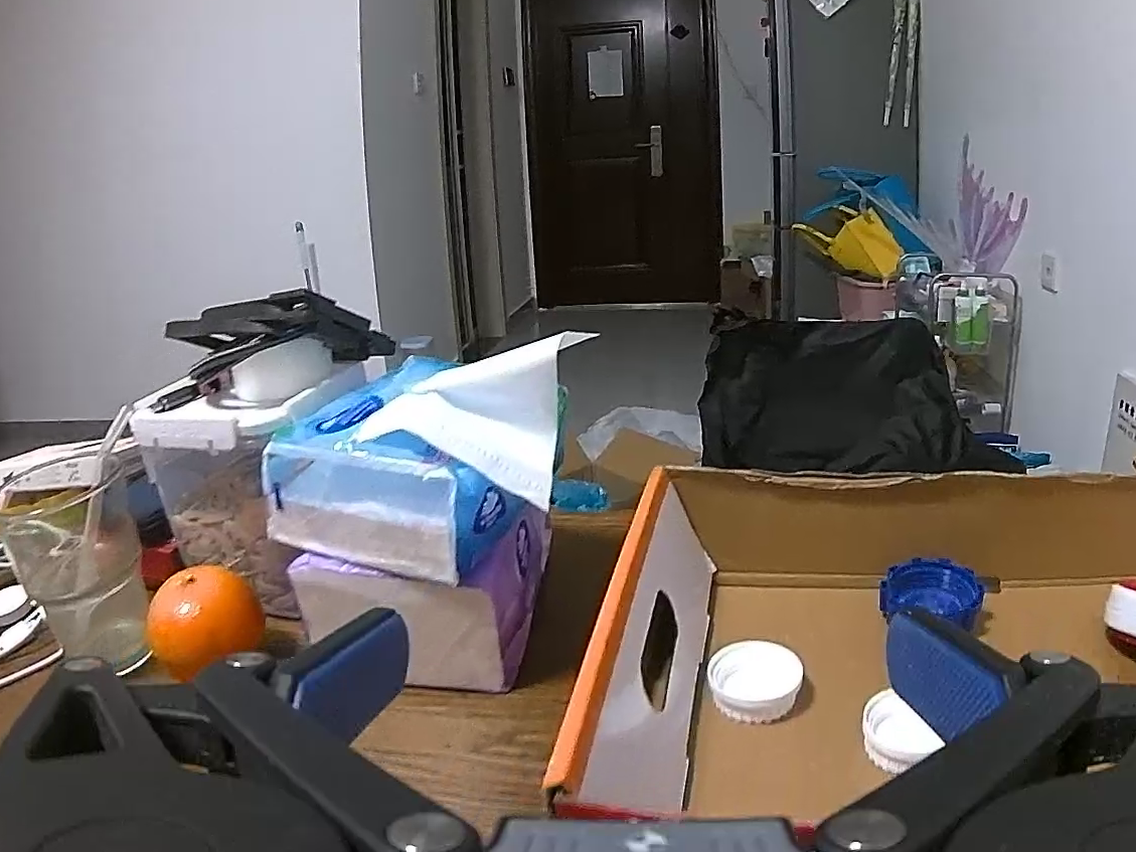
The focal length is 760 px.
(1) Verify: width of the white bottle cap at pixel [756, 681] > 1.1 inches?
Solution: Yes
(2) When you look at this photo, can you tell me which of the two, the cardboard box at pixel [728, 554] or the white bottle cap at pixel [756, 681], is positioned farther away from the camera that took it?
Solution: I think the cardboard box.
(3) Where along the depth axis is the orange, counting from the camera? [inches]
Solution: Its depth is about 12.0 inches.
